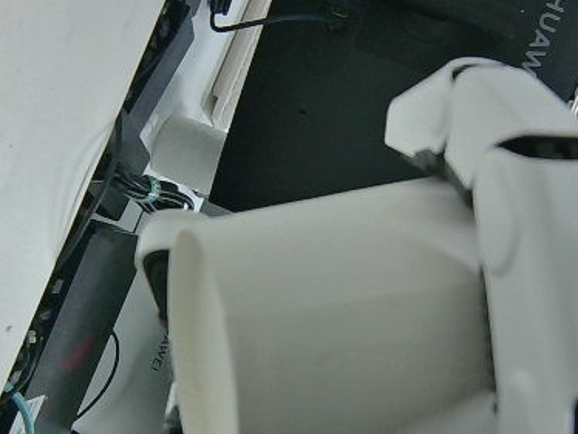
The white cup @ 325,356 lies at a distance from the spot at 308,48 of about 26.8 inches.
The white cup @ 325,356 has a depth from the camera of 3.8 inches.
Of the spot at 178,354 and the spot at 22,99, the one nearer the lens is the spot at 178,354.
